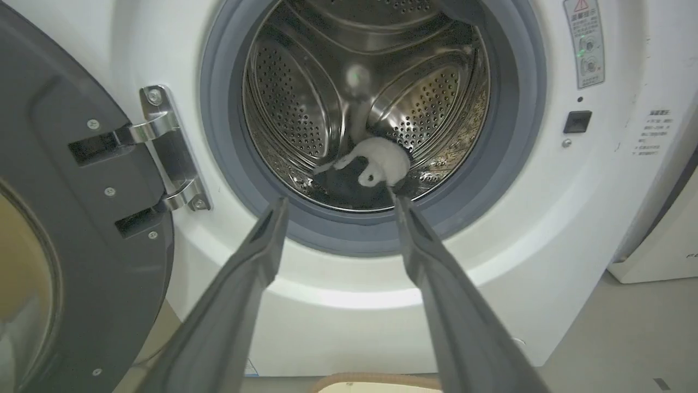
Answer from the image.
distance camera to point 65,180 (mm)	202
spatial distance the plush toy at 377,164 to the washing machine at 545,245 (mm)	333
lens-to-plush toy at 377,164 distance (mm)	572
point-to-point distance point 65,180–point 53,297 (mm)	102
